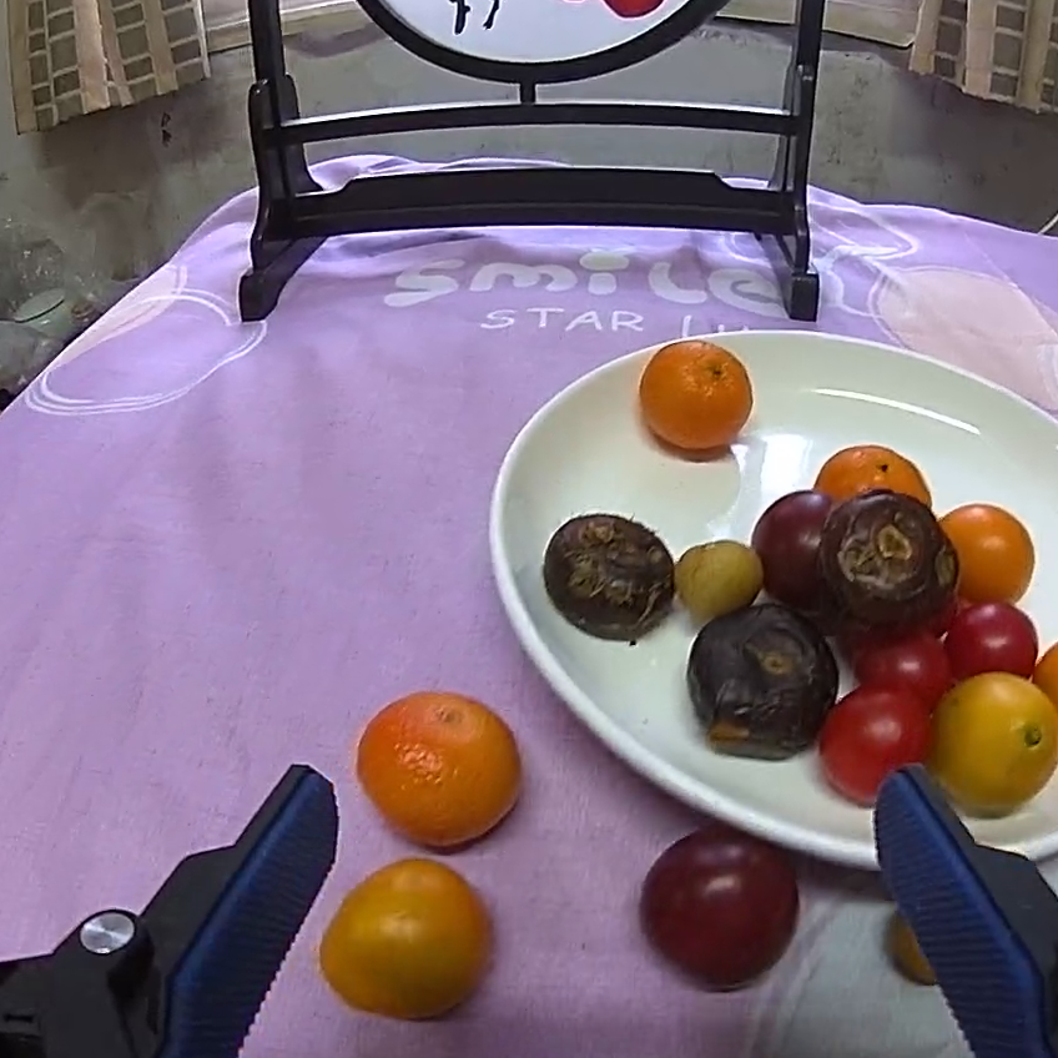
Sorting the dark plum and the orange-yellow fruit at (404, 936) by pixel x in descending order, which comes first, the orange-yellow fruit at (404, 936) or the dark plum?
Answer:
The dark plum.
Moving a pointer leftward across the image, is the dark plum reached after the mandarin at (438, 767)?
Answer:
No.
